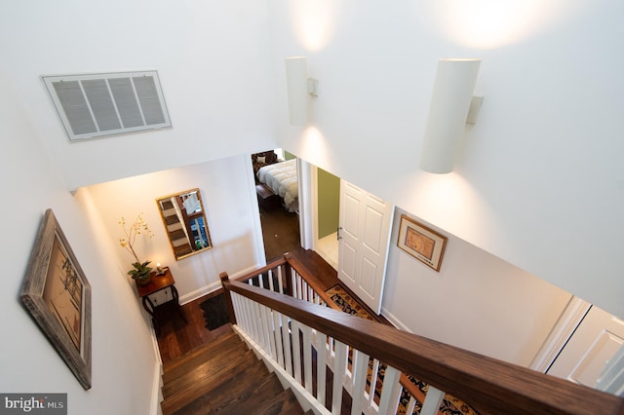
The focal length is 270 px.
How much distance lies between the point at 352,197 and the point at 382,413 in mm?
2797

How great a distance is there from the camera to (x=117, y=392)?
145 cm

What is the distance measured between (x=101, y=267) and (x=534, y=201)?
107 inches

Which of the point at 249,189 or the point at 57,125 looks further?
the point at 249,189

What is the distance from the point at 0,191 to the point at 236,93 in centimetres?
172

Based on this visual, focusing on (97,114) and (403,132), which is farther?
(97,114)

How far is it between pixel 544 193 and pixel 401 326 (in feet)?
9.19

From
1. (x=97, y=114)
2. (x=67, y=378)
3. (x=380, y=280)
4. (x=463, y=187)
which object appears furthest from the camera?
(x=380, y=280)

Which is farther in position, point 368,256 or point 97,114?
point 368,256

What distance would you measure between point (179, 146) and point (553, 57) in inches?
92.6

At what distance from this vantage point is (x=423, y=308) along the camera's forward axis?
3.05m

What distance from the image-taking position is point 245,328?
2703 mm

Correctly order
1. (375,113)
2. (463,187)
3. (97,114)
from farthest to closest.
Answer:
(97,114)
(375,113)
(463,187)

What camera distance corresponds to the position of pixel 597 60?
0.85m

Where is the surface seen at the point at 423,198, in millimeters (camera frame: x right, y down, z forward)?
(612, -51, 1497)

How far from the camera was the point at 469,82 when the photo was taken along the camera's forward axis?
1.00m

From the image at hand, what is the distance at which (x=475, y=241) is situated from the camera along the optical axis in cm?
134

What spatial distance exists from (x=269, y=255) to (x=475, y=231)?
3.91 meters

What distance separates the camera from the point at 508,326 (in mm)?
2322

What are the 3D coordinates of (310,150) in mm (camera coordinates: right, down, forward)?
(-12, -480, 2297)

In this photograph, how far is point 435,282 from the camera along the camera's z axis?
9.30 feet

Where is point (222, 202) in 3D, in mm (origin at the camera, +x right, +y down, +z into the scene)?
(-1220, -73, 3734)

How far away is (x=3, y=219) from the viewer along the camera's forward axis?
0.90 metres
